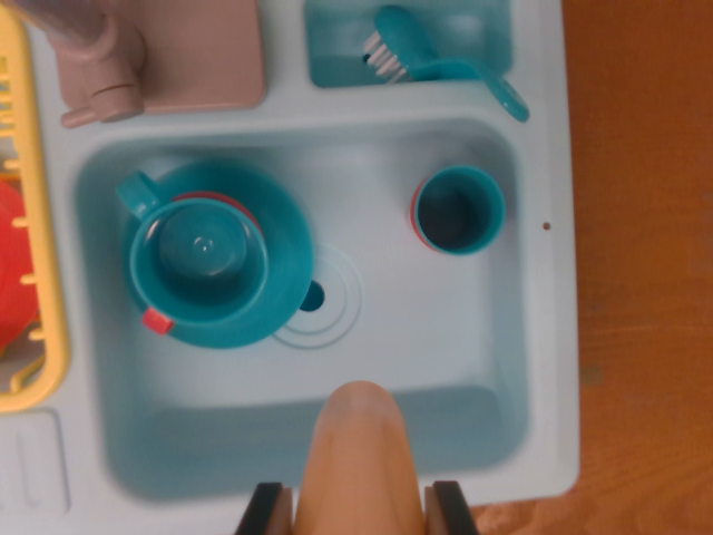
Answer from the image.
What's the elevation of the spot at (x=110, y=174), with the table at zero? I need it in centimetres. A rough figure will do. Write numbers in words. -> six centimetres
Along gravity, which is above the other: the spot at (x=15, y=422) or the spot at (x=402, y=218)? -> the spot at (x=15, y=422)
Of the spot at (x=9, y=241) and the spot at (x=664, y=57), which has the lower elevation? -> the spot at (x=664, y=57)
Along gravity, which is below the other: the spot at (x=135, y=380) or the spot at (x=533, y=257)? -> the spot at (x=135, y=380)
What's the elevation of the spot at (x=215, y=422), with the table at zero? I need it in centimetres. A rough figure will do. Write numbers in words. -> four centimetres
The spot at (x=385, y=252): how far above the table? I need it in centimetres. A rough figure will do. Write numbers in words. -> three centimetres
